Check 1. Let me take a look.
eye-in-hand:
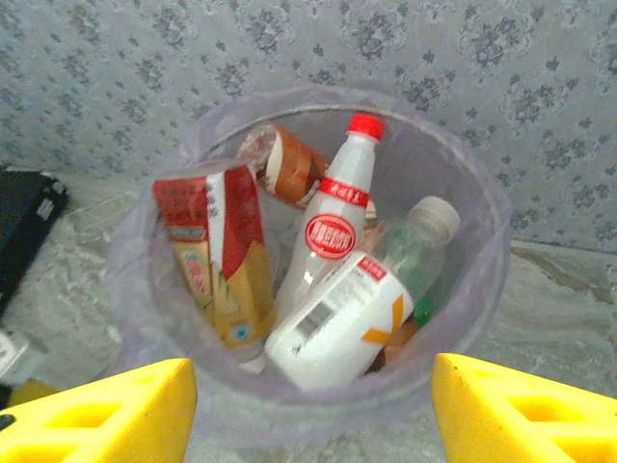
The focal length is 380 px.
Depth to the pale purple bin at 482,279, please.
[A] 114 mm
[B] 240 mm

B

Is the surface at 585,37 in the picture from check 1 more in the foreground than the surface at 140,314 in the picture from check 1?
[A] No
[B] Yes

A

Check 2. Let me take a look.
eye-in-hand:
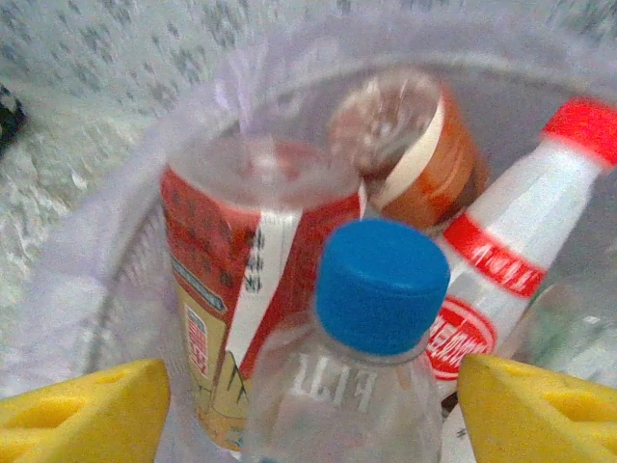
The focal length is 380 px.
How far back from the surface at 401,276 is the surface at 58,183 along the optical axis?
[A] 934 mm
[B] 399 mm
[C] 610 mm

B

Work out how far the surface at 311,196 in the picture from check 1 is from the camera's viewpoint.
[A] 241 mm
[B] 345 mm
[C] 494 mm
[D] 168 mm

B

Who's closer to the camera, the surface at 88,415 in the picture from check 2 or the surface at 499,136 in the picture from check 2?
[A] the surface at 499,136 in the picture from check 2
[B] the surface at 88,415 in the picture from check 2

B

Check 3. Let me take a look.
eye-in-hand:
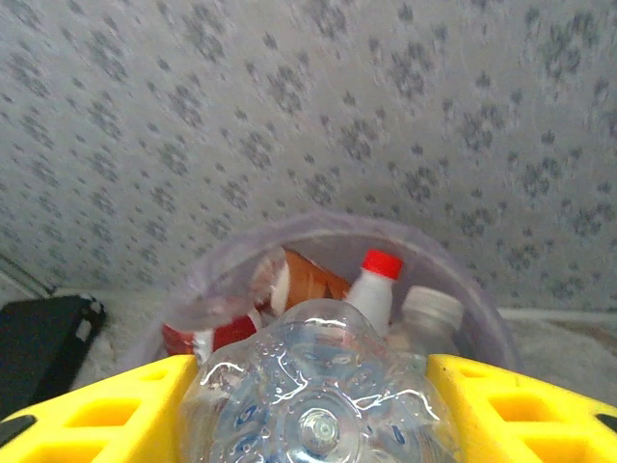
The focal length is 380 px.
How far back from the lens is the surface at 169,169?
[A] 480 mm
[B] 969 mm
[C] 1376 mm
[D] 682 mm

A

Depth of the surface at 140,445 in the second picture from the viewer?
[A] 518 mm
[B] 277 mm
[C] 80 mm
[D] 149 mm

C

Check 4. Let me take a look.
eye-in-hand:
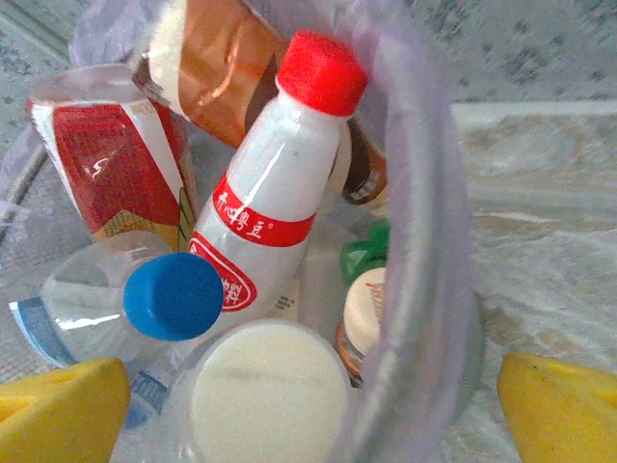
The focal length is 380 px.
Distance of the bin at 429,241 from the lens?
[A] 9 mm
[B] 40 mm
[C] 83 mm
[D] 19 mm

C

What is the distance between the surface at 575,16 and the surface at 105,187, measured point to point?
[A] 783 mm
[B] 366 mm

B

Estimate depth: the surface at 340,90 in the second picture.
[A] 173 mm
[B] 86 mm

A

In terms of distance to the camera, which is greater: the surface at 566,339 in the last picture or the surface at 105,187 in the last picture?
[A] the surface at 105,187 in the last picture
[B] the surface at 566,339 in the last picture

B

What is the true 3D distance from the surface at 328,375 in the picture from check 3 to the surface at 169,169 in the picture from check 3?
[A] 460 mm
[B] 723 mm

A

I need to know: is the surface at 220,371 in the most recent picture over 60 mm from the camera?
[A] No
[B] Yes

B

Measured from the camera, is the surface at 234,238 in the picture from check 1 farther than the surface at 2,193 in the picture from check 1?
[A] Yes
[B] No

B

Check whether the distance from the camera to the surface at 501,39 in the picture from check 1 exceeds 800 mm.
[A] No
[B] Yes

A

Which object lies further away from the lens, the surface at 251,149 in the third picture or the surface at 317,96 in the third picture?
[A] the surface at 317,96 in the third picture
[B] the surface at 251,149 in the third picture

B

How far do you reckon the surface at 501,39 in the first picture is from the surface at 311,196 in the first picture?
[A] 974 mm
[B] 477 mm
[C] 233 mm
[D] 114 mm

C

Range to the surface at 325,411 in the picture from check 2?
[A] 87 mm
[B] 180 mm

A

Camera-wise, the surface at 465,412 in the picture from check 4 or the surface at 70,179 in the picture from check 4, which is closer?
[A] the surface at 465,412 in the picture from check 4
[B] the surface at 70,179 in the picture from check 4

B

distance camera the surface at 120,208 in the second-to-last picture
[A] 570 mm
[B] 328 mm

A

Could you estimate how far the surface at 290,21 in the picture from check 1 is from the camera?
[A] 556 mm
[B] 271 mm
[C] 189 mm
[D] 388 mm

D

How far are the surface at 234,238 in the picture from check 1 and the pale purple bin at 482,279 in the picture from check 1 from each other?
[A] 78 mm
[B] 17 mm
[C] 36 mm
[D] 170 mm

D

